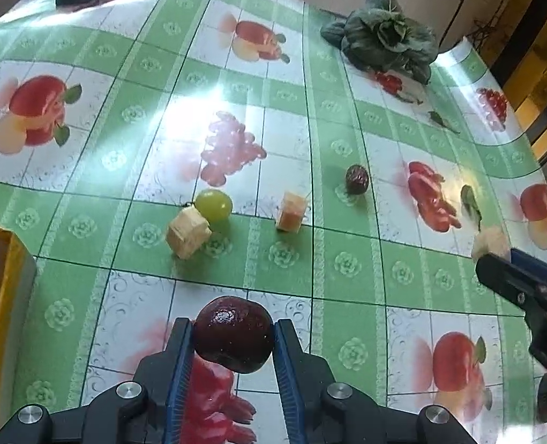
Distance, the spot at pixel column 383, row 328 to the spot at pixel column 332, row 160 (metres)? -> 0.159 metres.
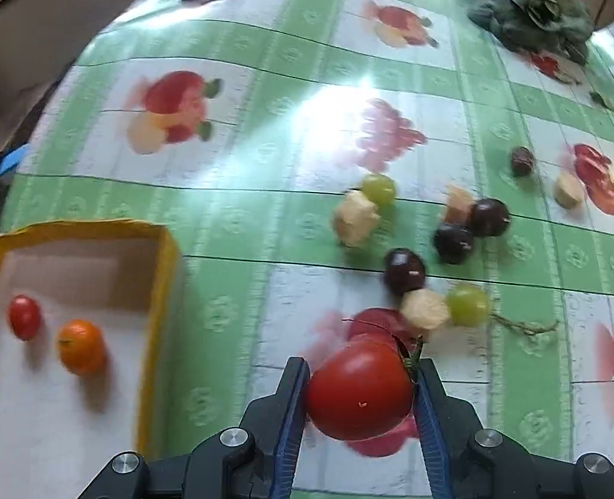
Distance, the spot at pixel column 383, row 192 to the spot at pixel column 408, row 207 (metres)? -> 0.026 metres.
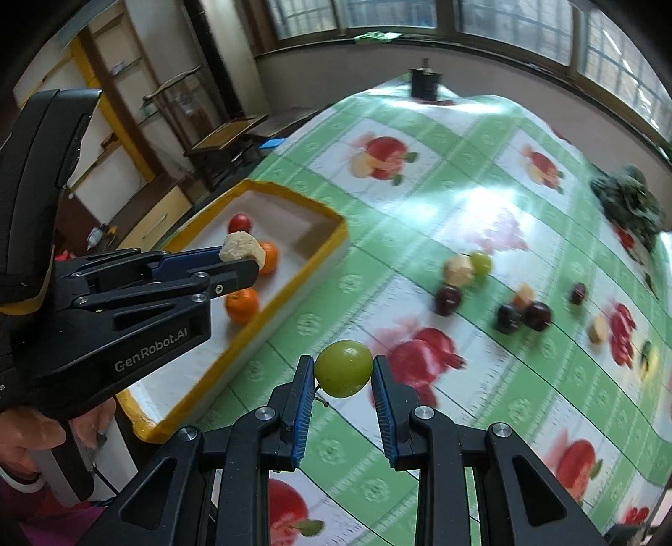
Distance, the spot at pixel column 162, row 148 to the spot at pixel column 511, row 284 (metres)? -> 2.171 metres.
